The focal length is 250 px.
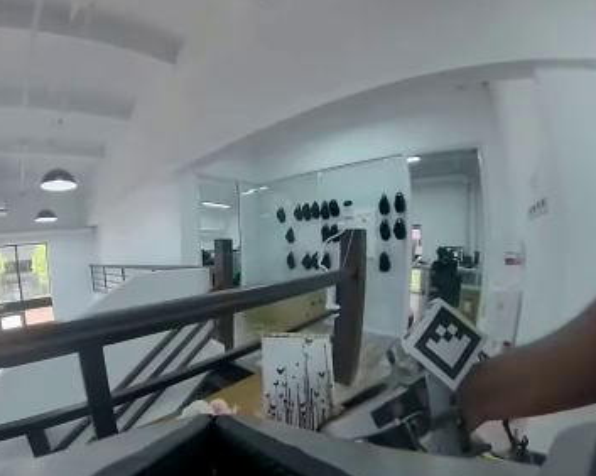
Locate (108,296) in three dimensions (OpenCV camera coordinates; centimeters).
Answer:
(-147.7, 42.4, 160.7)

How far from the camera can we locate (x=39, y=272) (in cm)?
395.3

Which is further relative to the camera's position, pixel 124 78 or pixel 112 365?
pixel 124 78

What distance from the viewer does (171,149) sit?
116.57 inches

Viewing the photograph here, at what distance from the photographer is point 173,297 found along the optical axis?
2104 millimetres

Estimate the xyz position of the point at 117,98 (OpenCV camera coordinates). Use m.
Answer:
(-2.617, -2.398, 3.252)

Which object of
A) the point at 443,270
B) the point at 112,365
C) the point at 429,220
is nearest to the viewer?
the point at 112,365

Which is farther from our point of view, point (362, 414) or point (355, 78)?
point (355, 78)

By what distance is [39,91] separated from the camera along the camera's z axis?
2.277m

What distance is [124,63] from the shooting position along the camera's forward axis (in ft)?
8.597

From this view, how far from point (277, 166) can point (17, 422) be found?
429.5 centimetres

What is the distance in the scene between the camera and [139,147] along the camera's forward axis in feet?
11.246

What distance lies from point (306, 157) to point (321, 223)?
39.06 inches

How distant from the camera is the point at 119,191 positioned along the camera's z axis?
3851 millimetres

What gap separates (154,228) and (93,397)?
3.694m

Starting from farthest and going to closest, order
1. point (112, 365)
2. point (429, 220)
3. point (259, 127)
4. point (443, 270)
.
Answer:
point (429, 220), point (443, 270), point (259, 127), point (112, 365)

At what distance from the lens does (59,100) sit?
259.8cm

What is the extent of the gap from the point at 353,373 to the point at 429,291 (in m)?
4.762

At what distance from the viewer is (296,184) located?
4318mm

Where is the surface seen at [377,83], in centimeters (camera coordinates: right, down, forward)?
(56.5, -101.6, 169.7)

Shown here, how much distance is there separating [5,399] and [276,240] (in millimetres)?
4176

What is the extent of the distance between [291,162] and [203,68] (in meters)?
1.876

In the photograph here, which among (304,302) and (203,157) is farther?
(304,302)
